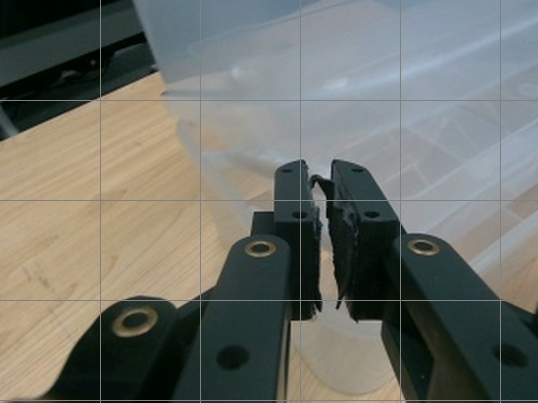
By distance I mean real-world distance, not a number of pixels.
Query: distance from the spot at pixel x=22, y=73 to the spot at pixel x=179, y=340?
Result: Looks like 1791 millimeters.
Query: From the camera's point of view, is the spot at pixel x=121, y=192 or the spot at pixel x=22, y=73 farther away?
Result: I'd go with the spot at pixel x=22, y=73.
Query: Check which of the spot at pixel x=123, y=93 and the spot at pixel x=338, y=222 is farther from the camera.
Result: I'd go with the spot at pixel x=123, y=93.
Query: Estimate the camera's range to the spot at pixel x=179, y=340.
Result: Maybe 63 millimeters.
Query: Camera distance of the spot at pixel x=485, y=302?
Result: About 59 millimeters from the camera.
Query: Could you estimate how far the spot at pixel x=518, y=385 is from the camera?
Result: Estimated at 44 millimeters.
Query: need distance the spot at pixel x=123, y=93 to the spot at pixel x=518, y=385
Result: Best guess: 515 millimeters.
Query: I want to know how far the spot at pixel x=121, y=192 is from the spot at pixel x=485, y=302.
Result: 335 millimeters or so.
